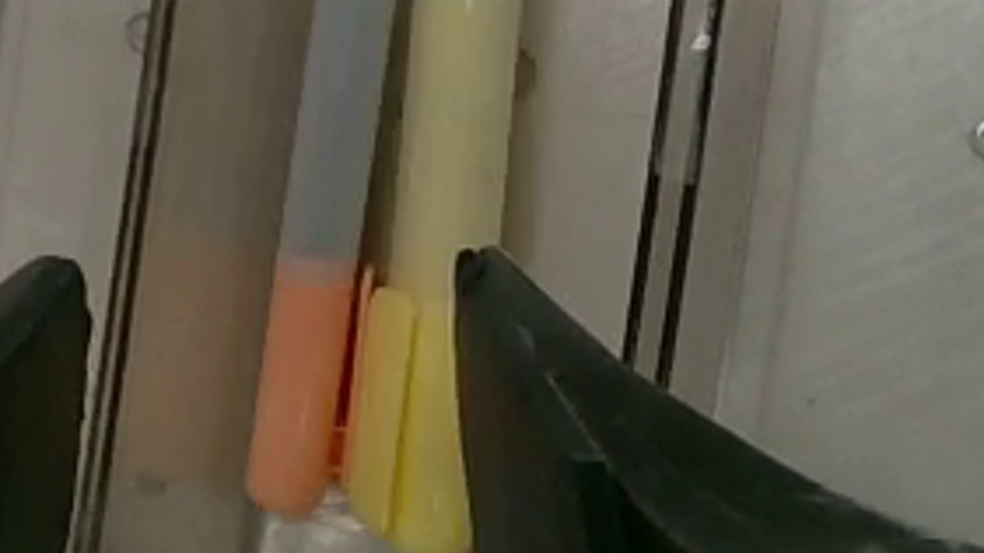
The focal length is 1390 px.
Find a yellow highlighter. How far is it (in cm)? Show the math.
Pixel: (446, 204)
Edge pixels: (392, 209), (497, 220)
Span in the image = √((497 - 392)² + (220 - 209)²) = 106 px
True span ≈ 1.8 cm
Depth = focal length · true span / span in the image = 1390 · 1.8 / 106 = 23.6 cm
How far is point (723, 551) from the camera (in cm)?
6.9
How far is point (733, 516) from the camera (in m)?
0.078
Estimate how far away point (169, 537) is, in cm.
23.4
